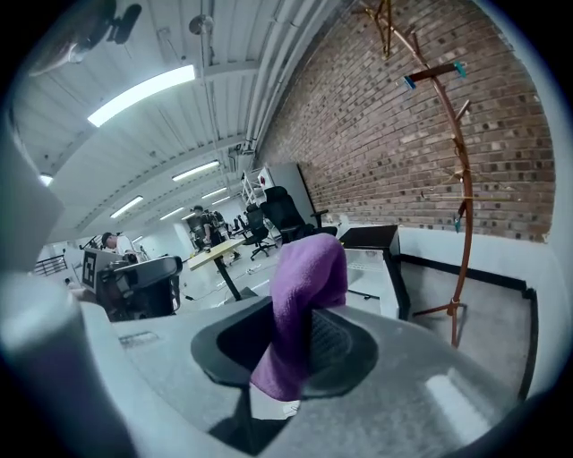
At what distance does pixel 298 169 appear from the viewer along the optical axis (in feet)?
7.112

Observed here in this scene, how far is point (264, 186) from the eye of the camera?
218.5 centimetres

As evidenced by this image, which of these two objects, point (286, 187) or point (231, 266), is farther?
point (231, 266)

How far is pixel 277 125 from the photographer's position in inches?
81.14

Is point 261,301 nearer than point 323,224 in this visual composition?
Yes

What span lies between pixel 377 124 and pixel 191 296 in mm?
3531

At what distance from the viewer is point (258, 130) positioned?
2293 millimetres

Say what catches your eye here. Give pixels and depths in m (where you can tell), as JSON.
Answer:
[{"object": "cloth", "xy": [303, 301], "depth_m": 0.089}, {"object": "fridge", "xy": [374, 254]}]

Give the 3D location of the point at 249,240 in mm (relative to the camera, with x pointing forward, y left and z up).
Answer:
(2784, 812, -204)

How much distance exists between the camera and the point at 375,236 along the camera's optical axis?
2.845 feet

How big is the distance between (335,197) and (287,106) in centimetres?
154.7

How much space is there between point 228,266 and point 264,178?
2.130 meters

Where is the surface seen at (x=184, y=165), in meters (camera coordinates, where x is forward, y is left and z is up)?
(2.752, 2.603, 1.636)

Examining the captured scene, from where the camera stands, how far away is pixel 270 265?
231.5cm

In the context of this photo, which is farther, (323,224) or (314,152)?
(323,224)

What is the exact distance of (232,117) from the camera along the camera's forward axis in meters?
2.085

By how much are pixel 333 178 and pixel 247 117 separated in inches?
90.68

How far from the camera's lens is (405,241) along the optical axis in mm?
1044
